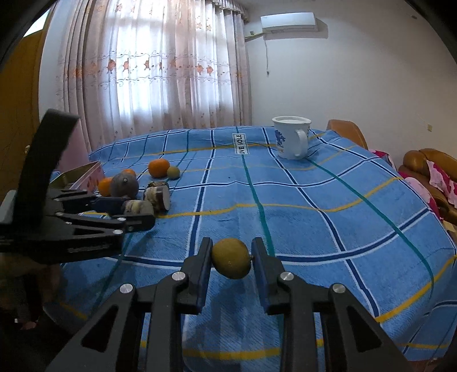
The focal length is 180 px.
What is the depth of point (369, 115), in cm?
157.5
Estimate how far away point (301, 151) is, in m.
0.366
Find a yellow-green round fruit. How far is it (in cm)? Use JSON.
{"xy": [231, 257], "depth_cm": 10.1}
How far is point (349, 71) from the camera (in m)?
1.446
